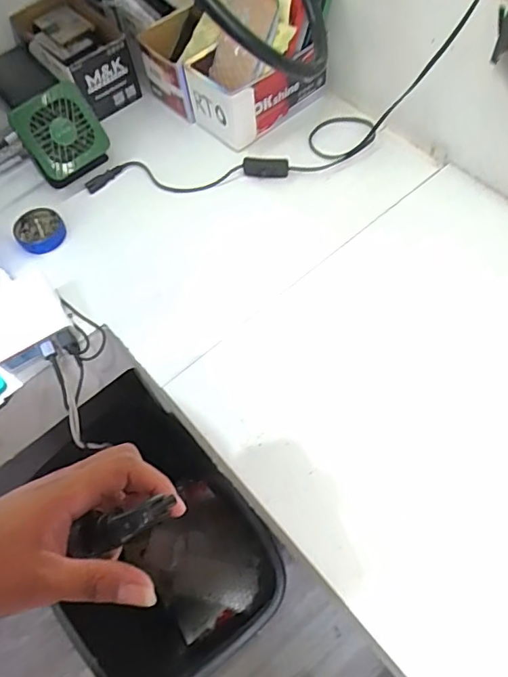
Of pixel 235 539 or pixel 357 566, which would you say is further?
pixel 235 539

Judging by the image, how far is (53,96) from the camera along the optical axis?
2.032 ft

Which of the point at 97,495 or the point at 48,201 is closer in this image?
the point at 97,495

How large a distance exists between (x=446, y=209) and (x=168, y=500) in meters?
0.504

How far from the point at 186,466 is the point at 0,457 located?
1.679 feet

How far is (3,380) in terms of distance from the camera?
56.2 cm

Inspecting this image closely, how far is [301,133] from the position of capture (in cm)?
71.4

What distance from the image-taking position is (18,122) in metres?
0.623

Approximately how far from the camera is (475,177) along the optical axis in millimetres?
657

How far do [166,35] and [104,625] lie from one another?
1.099 meters

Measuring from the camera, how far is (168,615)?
41.91 inches

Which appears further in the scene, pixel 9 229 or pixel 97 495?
pixel 9 229

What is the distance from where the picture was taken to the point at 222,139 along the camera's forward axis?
0.729 m

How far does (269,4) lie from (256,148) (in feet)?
0.560

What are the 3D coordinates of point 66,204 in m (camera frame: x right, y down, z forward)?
(-0.254, -0.182, 0.688)

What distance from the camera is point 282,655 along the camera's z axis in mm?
1107

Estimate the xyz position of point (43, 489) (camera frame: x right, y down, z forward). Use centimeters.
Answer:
(-12.9, 9.3, 31.2)

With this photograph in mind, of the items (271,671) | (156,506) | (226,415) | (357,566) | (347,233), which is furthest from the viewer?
(271,671)

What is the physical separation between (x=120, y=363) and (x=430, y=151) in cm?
49.6

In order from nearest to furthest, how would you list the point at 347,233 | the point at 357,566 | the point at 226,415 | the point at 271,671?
1. the point at 357,566
2. the point at 226,415
3. the point at 347,233
4. the point at 271,671

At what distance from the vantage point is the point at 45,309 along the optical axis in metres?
0.624

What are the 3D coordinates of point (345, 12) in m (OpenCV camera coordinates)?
(0.119, -0.426, 0.665)

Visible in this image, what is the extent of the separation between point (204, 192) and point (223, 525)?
2.584 feet
